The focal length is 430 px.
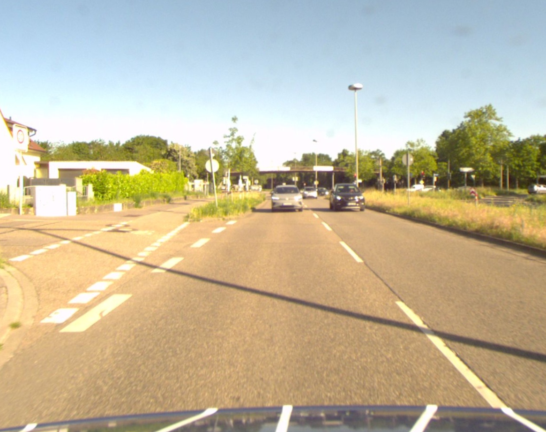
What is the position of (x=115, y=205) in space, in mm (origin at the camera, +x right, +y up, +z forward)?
(-7872, 599, 21803)

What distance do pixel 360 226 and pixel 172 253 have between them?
7.84 m

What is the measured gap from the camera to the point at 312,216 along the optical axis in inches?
807

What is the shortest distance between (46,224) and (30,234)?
2850 millimetres

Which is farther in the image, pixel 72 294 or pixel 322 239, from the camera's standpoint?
pixel 322 239

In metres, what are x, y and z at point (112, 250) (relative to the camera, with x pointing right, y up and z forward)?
(-3.76, -0.78, 10.30)

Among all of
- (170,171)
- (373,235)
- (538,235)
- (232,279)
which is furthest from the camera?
(170,171)

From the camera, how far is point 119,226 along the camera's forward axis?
15.1m

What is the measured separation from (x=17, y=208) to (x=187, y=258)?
434 inches

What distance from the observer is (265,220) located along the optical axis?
1973 cm

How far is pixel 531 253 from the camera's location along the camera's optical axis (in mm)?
9032

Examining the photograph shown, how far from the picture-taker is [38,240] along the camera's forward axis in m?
11.4

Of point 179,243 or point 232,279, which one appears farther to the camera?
point 179,243

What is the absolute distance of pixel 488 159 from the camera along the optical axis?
6007cm

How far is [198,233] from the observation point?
45.6ft

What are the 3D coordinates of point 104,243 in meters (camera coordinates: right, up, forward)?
(-4.34, -0.69, 11.32)

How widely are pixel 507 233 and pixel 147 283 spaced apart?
8648 millimetres

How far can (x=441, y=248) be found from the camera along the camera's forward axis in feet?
34.0

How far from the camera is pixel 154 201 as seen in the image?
1117 inches

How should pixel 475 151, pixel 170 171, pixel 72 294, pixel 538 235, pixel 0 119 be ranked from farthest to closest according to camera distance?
pixel 475 151
pixel 170 171
pixel 0 119
pixel 538 235
pixel 72 294

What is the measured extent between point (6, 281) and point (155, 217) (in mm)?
11540

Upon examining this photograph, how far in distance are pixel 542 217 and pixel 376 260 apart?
22.7 feet
